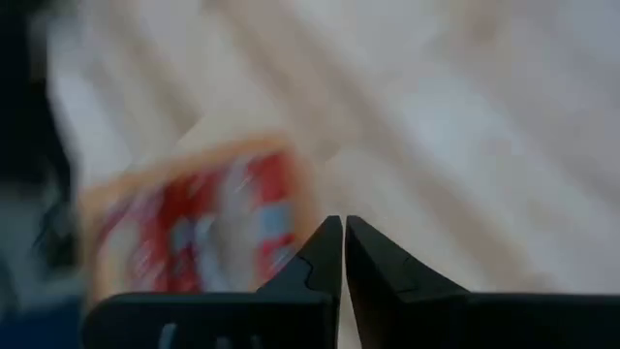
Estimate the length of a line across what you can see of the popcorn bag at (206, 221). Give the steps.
True span ≈ 26.7 cm
Opposite edges: (83, 242), (314, 204)
Span in the image = √((314 − 83)² + (242 − 204)²) = 234 px
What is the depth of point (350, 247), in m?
0.089
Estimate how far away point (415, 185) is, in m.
0.297
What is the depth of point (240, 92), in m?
0.370
